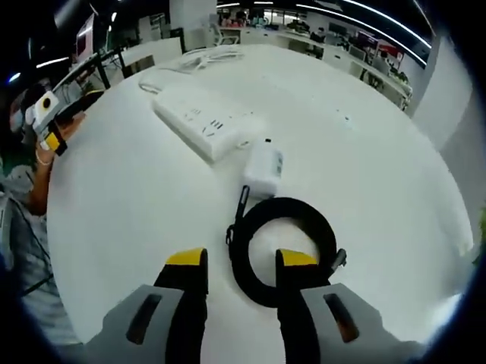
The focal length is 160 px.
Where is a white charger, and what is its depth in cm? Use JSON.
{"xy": [262, 174], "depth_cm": 13.7}
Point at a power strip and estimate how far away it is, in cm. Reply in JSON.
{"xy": [216, 124], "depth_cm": 18.2}
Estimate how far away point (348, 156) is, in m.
0.201
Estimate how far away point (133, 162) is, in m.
0.187
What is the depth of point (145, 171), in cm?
17.9
